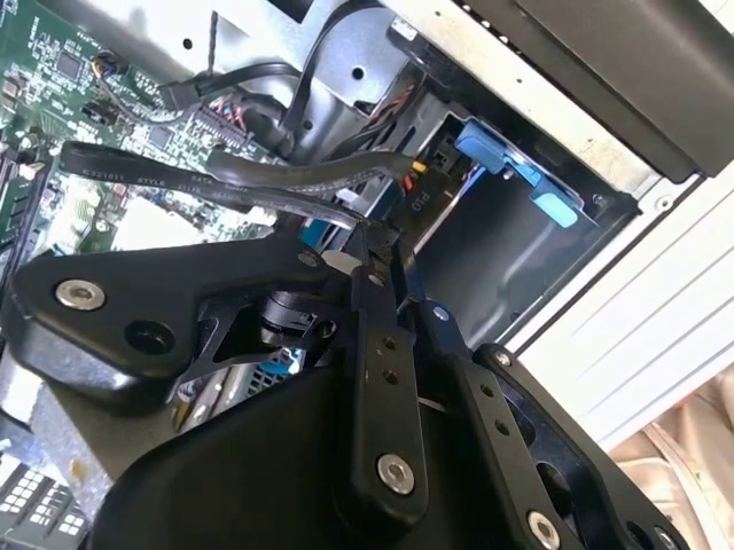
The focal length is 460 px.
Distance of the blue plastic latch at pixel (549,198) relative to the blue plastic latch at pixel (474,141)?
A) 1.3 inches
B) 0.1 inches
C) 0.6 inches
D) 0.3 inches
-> A) 1.3 inches
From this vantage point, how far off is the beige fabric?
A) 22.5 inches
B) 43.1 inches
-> A) 22.5 inches
